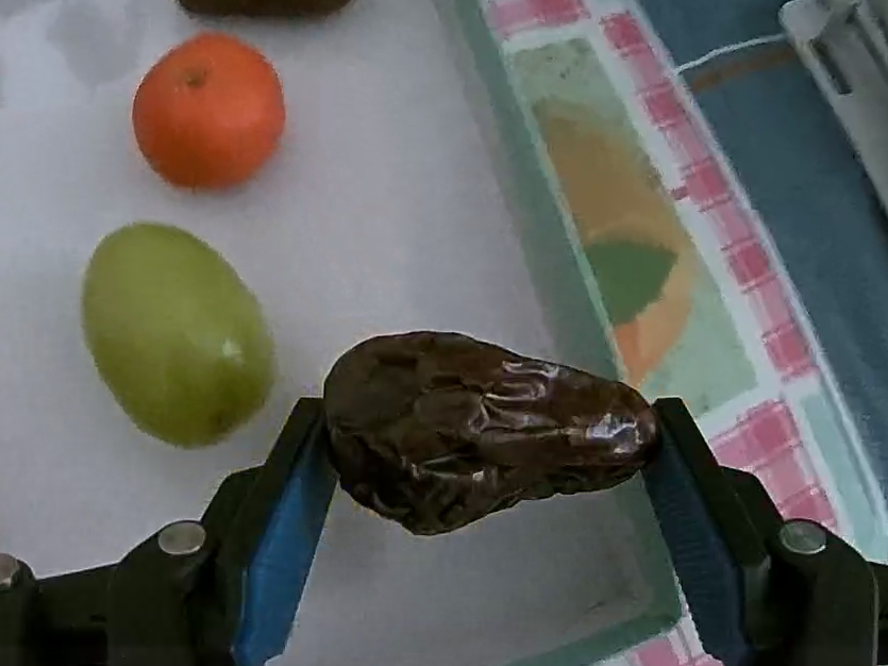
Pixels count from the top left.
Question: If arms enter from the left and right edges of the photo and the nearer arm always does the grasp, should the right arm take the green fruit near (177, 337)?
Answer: No

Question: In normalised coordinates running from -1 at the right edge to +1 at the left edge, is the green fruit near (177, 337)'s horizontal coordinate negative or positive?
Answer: Positive

